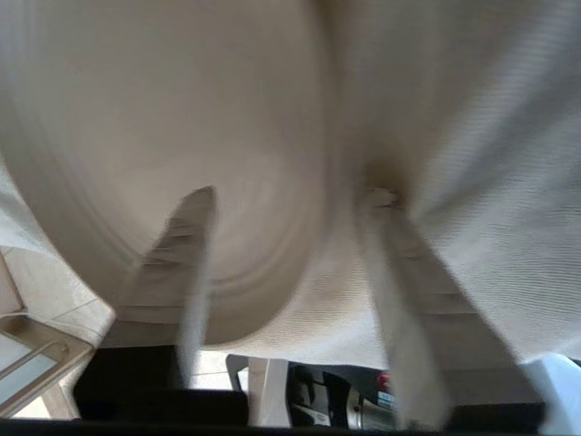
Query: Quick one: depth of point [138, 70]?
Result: Around 16.4 cm
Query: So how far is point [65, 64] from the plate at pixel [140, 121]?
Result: Around 4.5 cm
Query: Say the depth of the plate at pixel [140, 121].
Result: Around 17.8 cm
